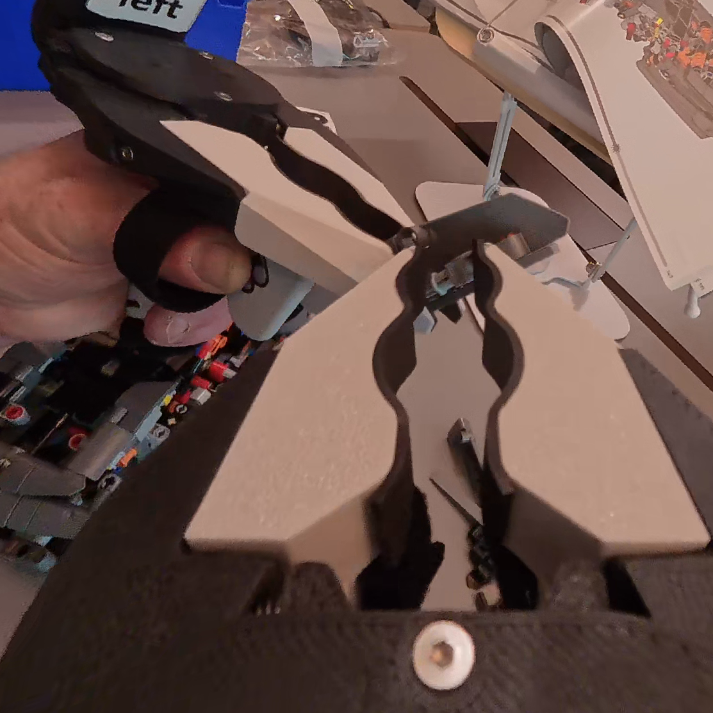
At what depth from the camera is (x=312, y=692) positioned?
52mm

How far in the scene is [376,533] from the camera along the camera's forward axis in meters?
0.075

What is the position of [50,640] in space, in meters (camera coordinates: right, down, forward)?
(-0.030, 0.028, 0.065)

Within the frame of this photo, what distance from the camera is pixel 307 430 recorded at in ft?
0.270

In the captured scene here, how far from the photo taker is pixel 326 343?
9.8 centimetres

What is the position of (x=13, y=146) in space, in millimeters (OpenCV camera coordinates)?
(-253, -167, 436)

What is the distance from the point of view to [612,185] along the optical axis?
106.8 cm

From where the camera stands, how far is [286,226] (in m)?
0.150

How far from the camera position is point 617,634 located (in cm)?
5.1

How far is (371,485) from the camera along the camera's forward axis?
0.073 metres

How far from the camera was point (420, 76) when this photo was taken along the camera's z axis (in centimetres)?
69.9

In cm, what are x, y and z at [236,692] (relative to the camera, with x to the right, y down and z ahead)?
(-0.9, 3.0, 5.3)
